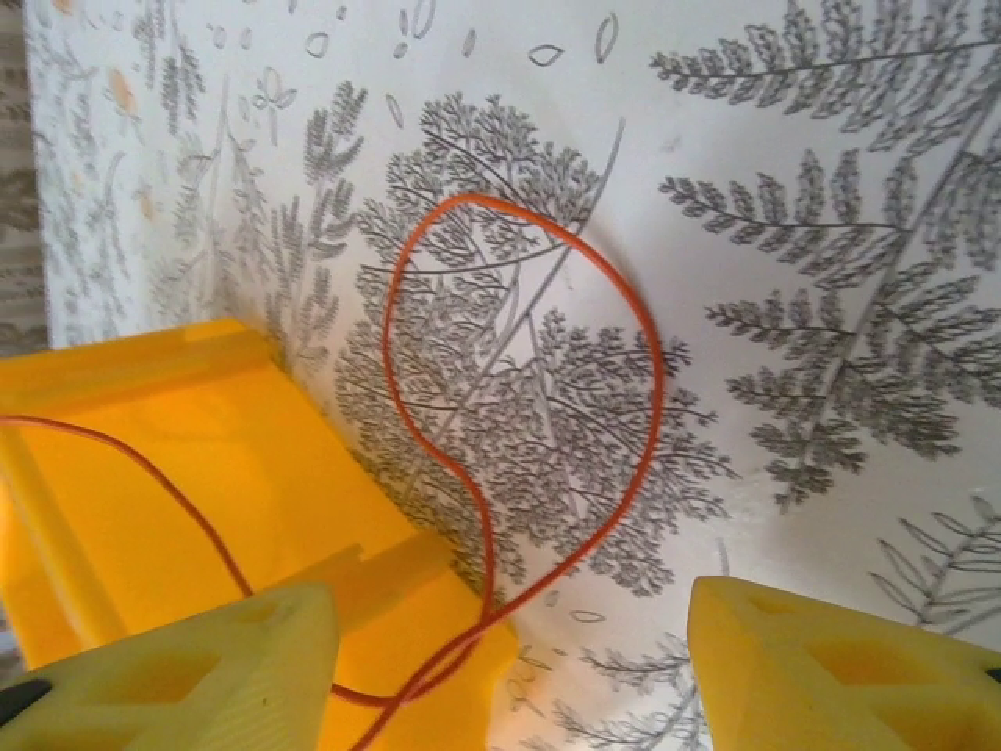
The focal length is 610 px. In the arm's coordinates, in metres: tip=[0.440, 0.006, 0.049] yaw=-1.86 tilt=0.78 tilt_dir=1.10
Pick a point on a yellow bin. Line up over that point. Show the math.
Yellow bin: at (105, 562)
Spot straight below the gripper: (635, 519)
Offset right in the image: about -0.078 m
Offset up in the image: about -0.009 m
Image right, in the arm's axes = (cos(yaw), sin(yaw)) = (cos(-1.86), sin(-1.86)) = (-0.285, -0.958)
Image up, in the arm's axes = (-sin(yaw), cos(yaw)) = (0.958, -0.285)
Move = offset right * image right + offset up * image up = -0.078 * (-0.285, -0.958) + (-0.009) * (0.958, -0.285) = (0.014, 0.077) m
Goal = tip + move = (0.440, 0.006) + (0.014, 0.077) = (0.454, 0.083) m
Length of the move = sqrt(0.014^2 + 0.077^2) = 0.078 m
Lined up before the move (within 0.02 m)? 0.078 >= 0.02, so no
